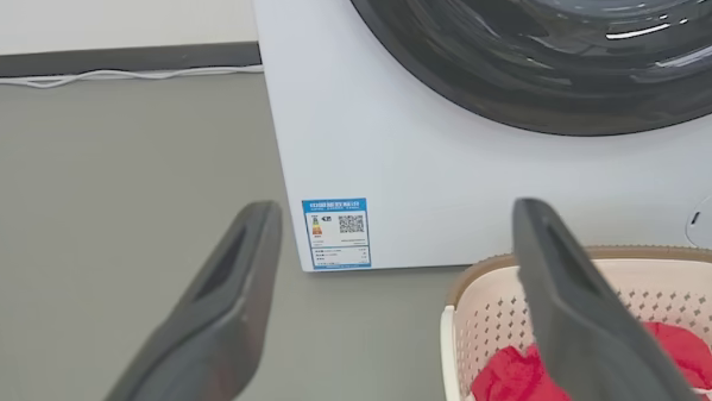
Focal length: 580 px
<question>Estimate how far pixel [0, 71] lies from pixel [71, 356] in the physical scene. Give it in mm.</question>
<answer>884 millimetres.</answer>
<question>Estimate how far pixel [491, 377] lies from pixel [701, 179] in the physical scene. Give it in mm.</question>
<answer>309 millimetres.</answer>
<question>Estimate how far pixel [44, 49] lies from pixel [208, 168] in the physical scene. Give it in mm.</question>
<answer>666 millimetres.</answer>
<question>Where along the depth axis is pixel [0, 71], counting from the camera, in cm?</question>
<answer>130.1 centimetres.</answer>
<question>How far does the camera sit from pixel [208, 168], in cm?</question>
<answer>95.0 centimetres.</answer>
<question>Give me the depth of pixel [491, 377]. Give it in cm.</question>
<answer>58.8 centimetres.</answer>
